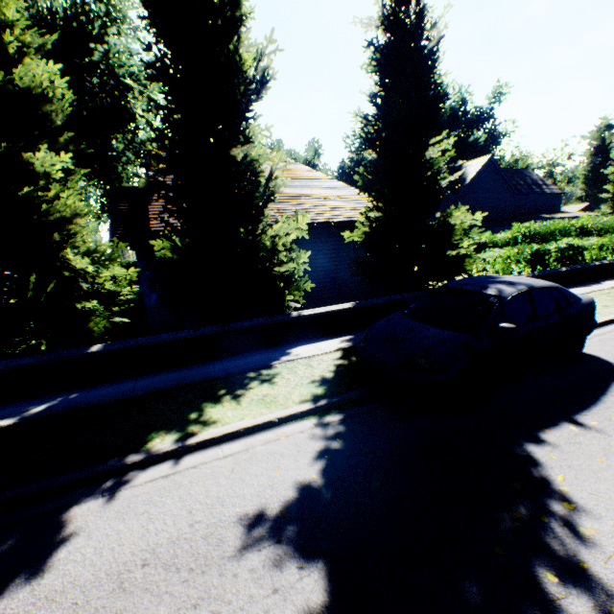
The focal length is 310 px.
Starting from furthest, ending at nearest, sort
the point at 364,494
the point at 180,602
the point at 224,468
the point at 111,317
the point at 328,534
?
the point at 111,317
the point at 224,468
the point at 364,494
the point at 328,534
the point at 180,602

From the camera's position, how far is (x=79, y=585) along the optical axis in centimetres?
255

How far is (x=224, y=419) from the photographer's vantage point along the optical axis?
4.69 metres

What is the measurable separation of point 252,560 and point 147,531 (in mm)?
1158

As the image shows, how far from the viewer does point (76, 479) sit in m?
3.70

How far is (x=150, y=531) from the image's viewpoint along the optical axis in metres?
3.01

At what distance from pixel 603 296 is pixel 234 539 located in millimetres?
13294

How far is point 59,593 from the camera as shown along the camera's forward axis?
250 centimetres

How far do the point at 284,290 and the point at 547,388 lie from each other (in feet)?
19.4

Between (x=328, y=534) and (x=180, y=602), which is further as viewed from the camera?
(x=328, y=534)

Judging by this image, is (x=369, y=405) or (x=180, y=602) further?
(x=369, y=405)

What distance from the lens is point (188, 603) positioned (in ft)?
7.70

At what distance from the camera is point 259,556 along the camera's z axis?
2662 mm

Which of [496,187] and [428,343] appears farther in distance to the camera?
[496,187]

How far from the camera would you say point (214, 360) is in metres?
7.36

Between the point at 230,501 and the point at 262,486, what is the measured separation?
0.36 m

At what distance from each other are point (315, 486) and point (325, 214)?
11.0 m

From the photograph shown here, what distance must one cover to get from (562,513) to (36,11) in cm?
1637

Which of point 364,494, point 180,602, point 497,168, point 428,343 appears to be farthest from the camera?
point 497,168

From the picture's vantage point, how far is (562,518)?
2.77 meters

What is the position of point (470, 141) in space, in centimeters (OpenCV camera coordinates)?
(2384, -2412, 4475)

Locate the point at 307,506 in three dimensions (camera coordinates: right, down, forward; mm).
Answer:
(5, 2038, 3143)

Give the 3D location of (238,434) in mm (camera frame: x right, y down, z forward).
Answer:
(-988, 1831, 4422)
